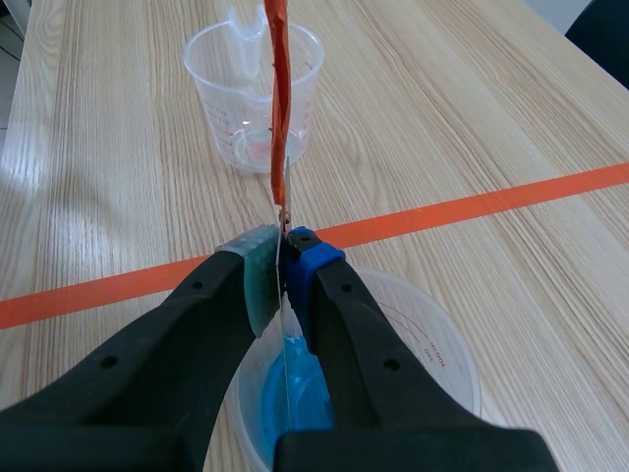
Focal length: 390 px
depth reading for the point at (231, 327): 96 mm
depth reading for the point at (484, 365): 233 mm
depth reading for the point at (79, 113): 343 mm
depth reading for the point at (204, 247): 272 mm
depth reading for the point at (157, 25): 427 mm
depth reading for the point at (136, 403): 62 mm
depth reading for the point at (505, 173): 322 mm
